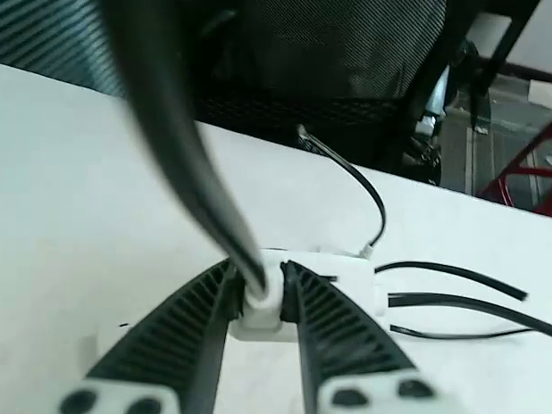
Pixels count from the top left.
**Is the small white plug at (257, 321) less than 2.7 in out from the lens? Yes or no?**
No

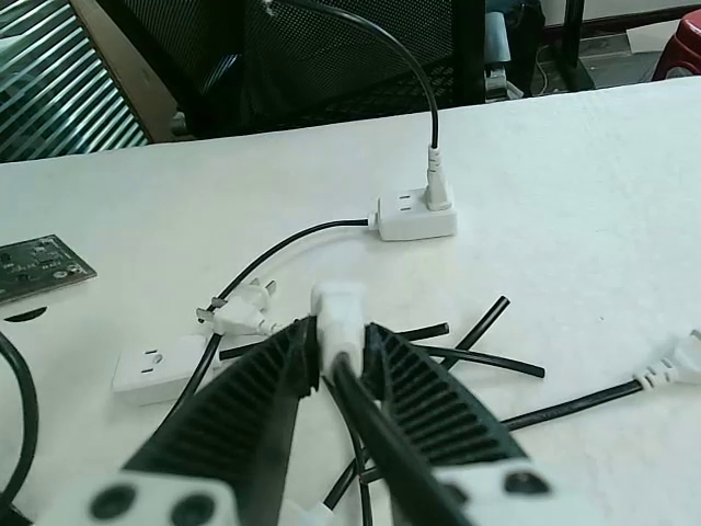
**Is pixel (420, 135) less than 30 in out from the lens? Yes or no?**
Yes

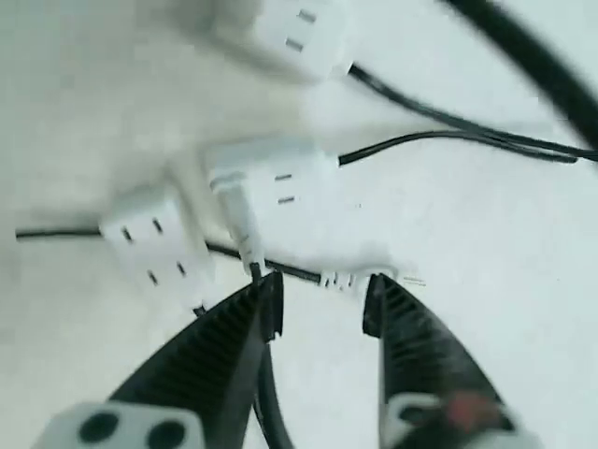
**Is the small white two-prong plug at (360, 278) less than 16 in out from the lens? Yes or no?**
Yes

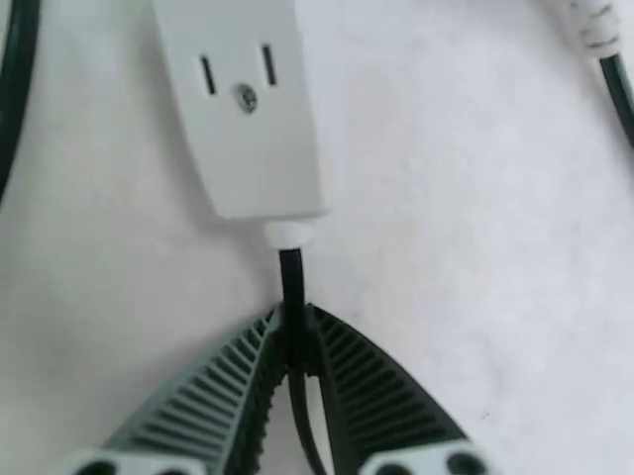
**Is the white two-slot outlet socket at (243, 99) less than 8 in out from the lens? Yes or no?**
Yes

